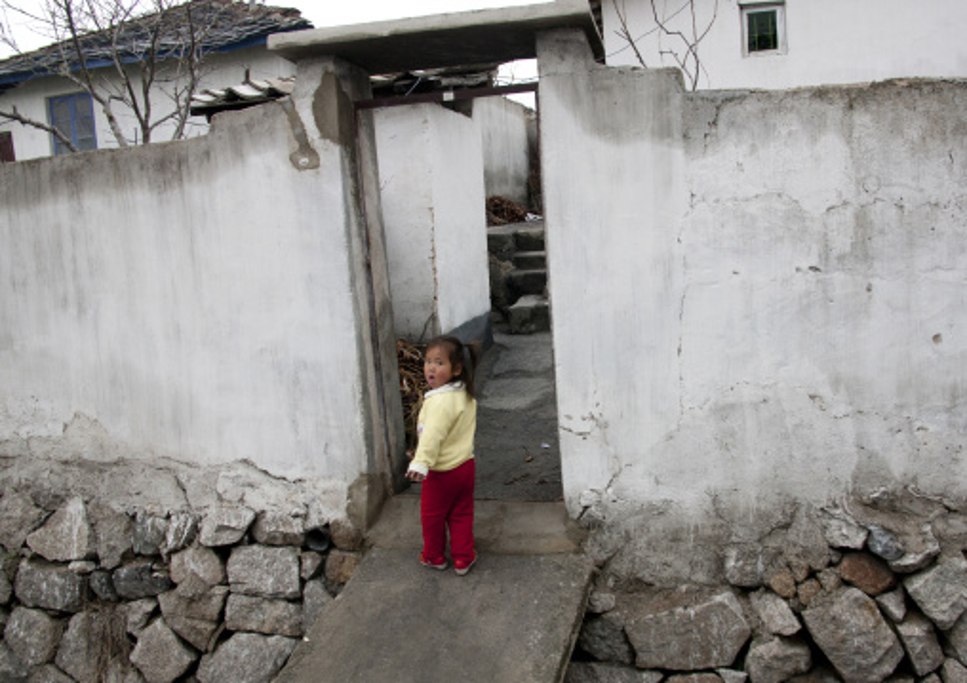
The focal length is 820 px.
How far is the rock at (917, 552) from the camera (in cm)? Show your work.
Edge pixels: (889, 566), (937, 538)
Physical size ≈ 23.3 cm
Size in pixels = √((937 - 889)² + (566 - 538)²) = 56 px
Depth = focal length × physical size / size in pixels = 820 × 23.3 / 56 = 341.2 cm
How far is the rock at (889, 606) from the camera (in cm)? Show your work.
Edge pixels: (887, 591), (901, 622)
Physical size ≈ 14.2 cm
Size in pixels = √((901 - 887)² + (622 - 591)²) = 34 px
Depth = focal length × physical size / size in pixels = 820 × 14.2 / 34 = 342.5 cm
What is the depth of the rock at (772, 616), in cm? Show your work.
Edge pixels: (759, 590), (790, 636)
Physical size ≈ 24.5 cm
Size in pixels = √((790 - 759)² + (636 - 590)²) = 55 px
Depth = focal length × physical size / size in pixels = 820 × 24.5 / 55 = 365.3 cm
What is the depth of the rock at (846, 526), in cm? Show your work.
Edge pixels: (822, 529), (867, 529)
Physical size ≈ 19.4 cm
Size in pixels = 867 - 822 = 45 px
Depth = focal length × physical size / size in pixels = 820 × 19.4 / 45 = 353.5 cm
